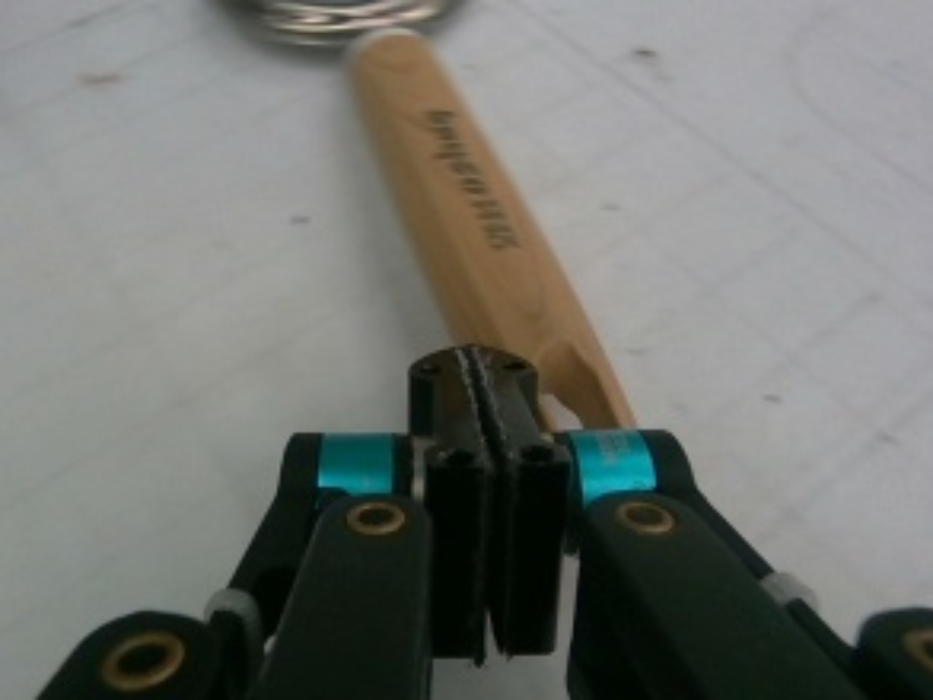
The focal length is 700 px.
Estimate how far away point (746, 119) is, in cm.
15.9
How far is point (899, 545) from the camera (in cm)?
11.0
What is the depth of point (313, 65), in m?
0.174
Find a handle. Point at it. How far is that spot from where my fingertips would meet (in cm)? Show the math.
Where the fingertips would meet: at (449, 421), depth ≈ 11.2 cm
Handle: at (469, 208), depth ≈ 12.7 cm
Forward = object depth - fingertip depth = 12.7 - 11.2 = 1.5 cm
Right of the fingertips ≈ 0.5 cm
Down from the fingertips ≈ -3.8 cm
Straight-line distance = √(forward² + right² + down²) = √(1.5² + 0.5² + (-3.8)²) = 4.1 cm
